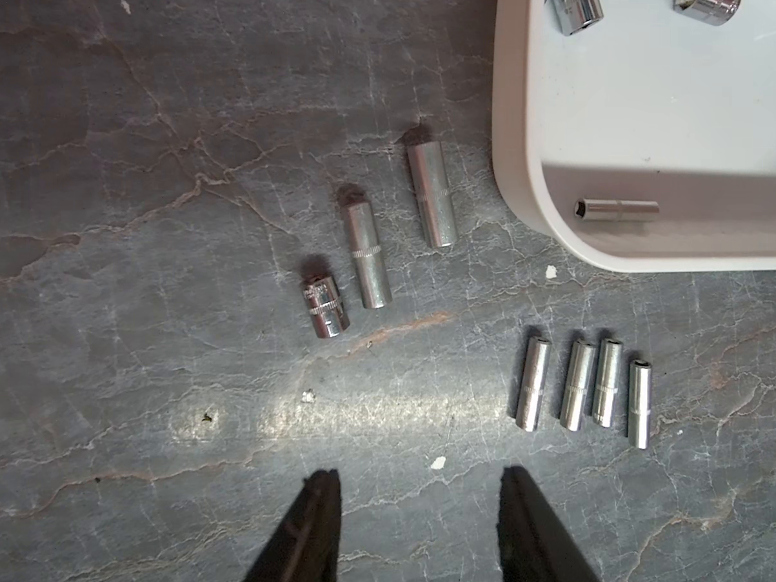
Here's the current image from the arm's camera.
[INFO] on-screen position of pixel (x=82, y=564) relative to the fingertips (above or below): Below
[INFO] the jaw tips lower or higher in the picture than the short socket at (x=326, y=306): Lower
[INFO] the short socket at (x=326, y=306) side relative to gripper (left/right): Left
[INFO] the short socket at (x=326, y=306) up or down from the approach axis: Down
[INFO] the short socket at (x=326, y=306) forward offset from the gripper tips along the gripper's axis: 0.105 m
